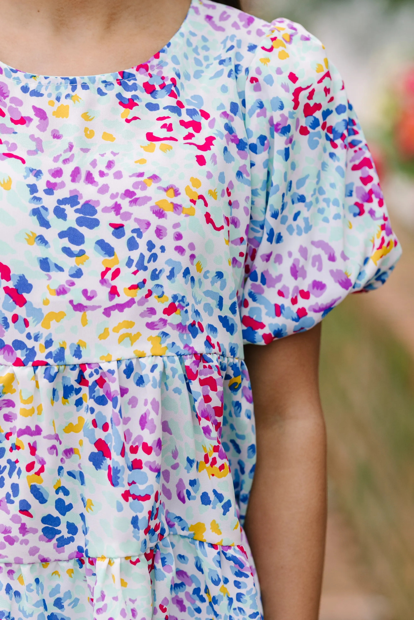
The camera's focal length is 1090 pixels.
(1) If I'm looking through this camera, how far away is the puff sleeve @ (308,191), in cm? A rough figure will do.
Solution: 87 centimetres
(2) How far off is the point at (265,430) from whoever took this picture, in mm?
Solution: 917 millimetres
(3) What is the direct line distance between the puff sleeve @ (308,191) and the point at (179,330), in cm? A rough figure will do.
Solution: 16 centimetres
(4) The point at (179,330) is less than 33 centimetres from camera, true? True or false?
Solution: false
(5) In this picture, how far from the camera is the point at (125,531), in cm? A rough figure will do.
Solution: 80 centimetres
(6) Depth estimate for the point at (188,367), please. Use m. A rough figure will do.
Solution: 0.82 metres
